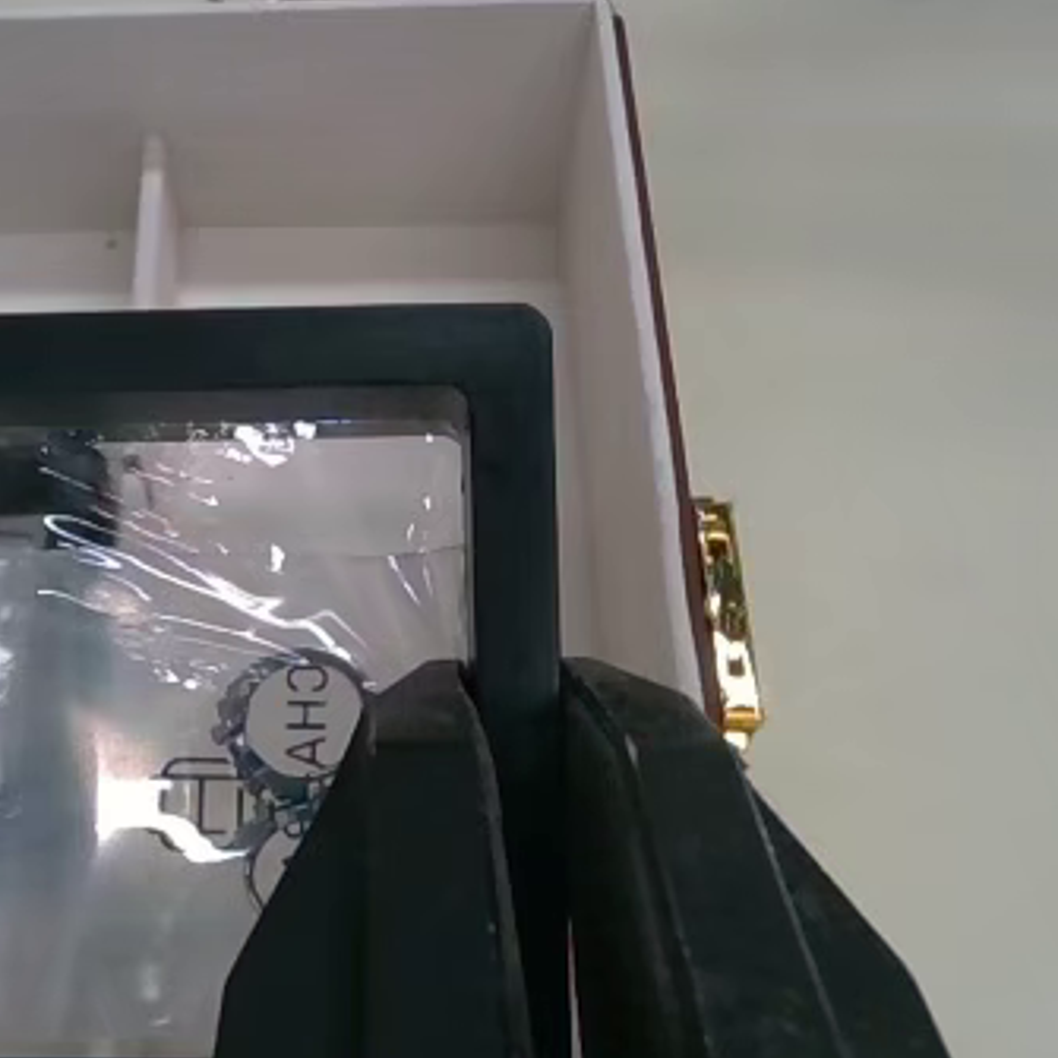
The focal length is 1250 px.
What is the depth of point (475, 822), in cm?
7.1
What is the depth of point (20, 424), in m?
0.103
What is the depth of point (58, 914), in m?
0.100
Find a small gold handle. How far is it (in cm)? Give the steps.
Location: (727, 611)
Opposite edges: (713, 501), (745, 742)
Span in pixels = √((745 − 713)² + (742 − 501)²) = 243 px
Actual span ≈ 3.4 cm
Depth = focal length × actual span / span in pixels = 1250 × 3.4 / 243 = 17.5 cm
